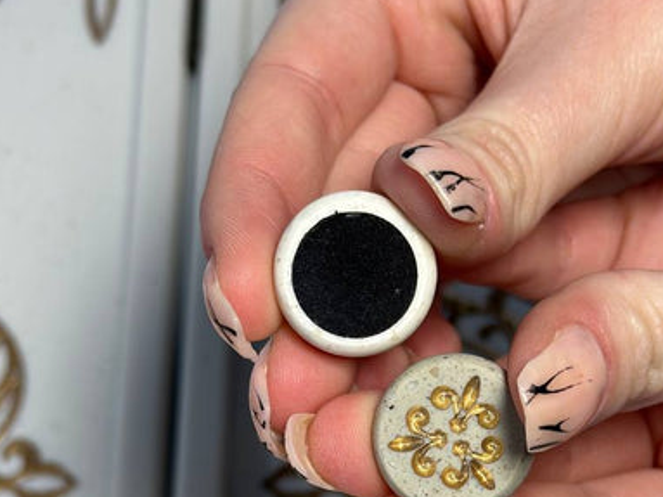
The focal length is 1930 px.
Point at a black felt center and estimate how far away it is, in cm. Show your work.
Pixel: (354, 274)
Edges: (326, 217), (383, 331)
Apparent span = sqrt((383 - 326)^2 + (331 - 217)^2) = 127 px
Real span: about 2.1 cm
Depth = focal length * real span / apparent span = 1930 * 2.1 / 127 = 31.9 cm
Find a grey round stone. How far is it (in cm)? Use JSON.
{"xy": [450, 437], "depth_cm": 31.6}
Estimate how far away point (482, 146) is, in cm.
30.4
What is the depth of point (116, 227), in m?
0.43
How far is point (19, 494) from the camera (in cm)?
40.4
